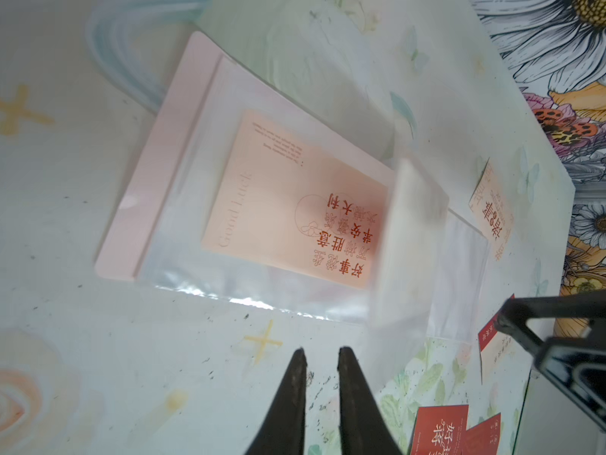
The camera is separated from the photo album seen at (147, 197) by 148 mm.
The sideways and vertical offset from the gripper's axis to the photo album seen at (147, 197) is 104 mm to the left and 32 mm up.
